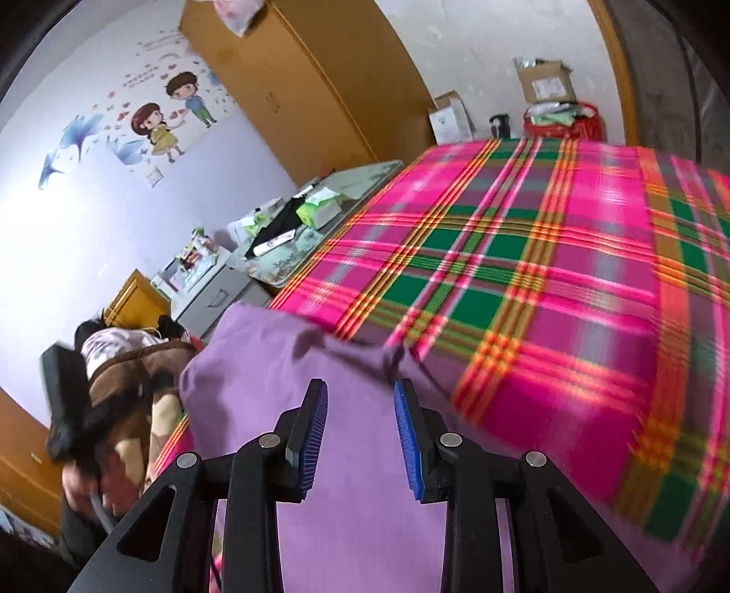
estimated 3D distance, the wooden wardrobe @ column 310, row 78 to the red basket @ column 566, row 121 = 94.7cm
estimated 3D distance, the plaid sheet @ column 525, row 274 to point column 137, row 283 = 160.0cm
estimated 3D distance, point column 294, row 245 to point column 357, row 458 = 72.1cm
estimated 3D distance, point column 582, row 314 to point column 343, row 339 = 20.8cm
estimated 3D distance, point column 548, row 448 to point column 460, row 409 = 6.6cm
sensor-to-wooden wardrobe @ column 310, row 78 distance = 80.3cm
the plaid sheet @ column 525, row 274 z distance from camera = 20.7cm
